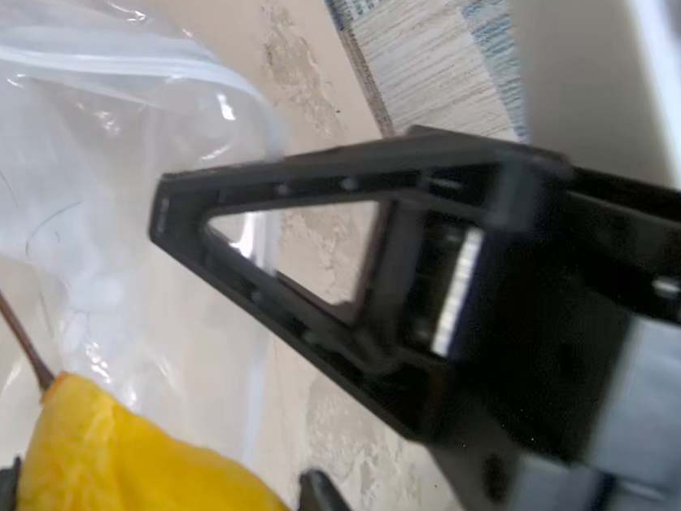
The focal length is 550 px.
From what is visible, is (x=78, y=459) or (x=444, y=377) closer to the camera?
(x=78, y=459)

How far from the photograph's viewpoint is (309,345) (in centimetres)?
14.2

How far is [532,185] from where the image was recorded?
0.132 metres

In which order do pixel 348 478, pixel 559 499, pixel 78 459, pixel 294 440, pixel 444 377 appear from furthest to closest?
pixel 348 478 > pixel 294 440 > pixel 444 377 > pixel 559 499 > pixel 78 459

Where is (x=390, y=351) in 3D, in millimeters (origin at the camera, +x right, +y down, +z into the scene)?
(9, 20, 140)

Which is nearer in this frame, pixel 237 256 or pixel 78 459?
pixel 78 459

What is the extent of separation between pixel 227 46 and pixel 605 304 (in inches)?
15.33

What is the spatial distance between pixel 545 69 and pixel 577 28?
0.015 meters

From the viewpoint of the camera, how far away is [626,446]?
11.6 cm

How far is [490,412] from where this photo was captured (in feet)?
0.416

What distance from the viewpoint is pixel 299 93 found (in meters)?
0.514

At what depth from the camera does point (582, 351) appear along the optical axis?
121 millimetres

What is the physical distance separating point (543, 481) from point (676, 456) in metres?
0.021

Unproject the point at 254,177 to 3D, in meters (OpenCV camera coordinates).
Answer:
(-0.021, -0.018, 0.132)

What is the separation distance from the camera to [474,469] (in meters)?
0.127

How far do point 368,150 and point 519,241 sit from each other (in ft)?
0.121

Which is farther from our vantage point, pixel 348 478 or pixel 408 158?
pixel 348 478

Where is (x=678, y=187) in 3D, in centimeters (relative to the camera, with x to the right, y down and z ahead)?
(6.3, -1.4, 13.4)

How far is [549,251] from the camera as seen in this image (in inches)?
5.39

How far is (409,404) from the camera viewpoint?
0.463 ft

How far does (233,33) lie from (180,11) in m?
0.060

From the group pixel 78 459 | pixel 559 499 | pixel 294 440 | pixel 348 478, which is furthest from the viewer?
pixel 348 478

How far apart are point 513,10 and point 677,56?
0.041 m
